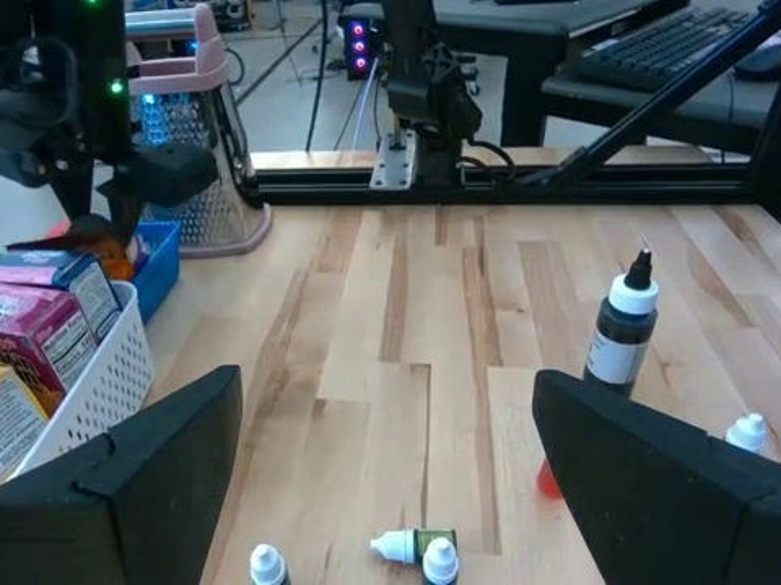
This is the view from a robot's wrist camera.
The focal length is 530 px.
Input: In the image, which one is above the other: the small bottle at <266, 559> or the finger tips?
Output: In the image, the finger tips are above the small bottle at <266, 559>.
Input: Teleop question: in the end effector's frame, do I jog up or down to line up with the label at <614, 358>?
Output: Move the gripper down.
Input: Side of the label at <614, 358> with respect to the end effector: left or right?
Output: From what I can see, right.
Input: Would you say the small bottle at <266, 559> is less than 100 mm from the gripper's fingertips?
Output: nope
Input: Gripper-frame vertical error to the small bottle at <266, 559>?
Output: Move 16.3 cm down.
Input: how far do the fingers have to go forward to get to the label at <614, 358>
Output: I'd say 22.9 cm.
